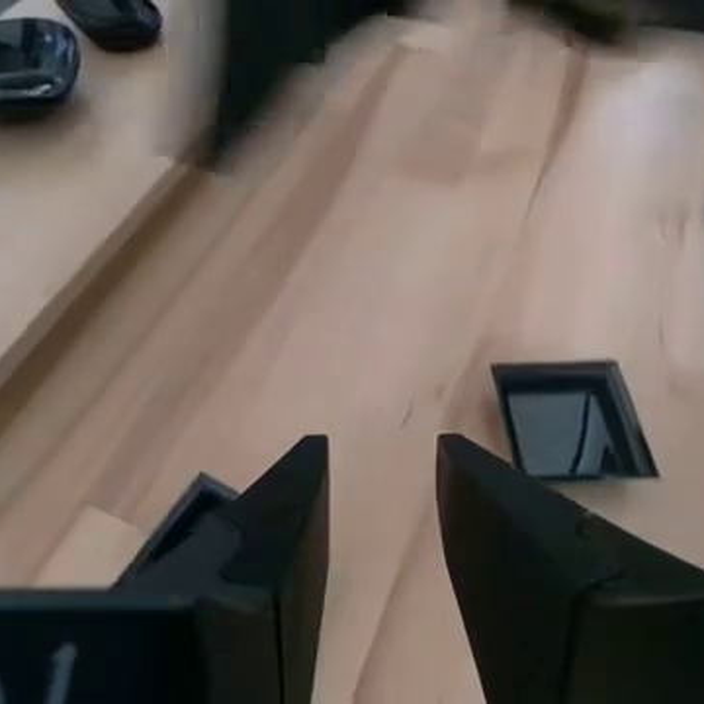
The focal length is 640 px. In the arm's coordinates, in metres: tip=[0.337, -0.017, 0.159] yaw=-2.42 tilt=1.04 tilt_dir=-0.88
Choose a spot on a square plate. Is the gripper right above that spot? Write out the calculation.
Square plate: at (572, 419)
Spot straight below the gripper: (338, 690)
Gap right in the image ≈ 0.111 m
Gap up in the image ≈ 0.113 m
Image right, in the arm's axes = (cos(yaw), sin(yaw)) = (cos(-2.42), sin(-2.42)) = (-0.751, -0.661)
Image up, in the arm's axes = (-sin(yaw), cos(yaw)) = (0.661, -0.751)
Move = gap right * image right + gap up * image up = 0.111 * (-0.751, -0.661) + 0.113 * (0.661, -0.751) = (-0.009, -0.158) m
Goal = tip + move = (0.337, -0.017) + (-0.009, -0.158) = (0.328, -0.175) m
Length of the move = sqrt((-0.009)^2 + (-0.158)^2) = 0.158 m
Lined up (within 0.02 m)? 0.158 >= 0.02, so no
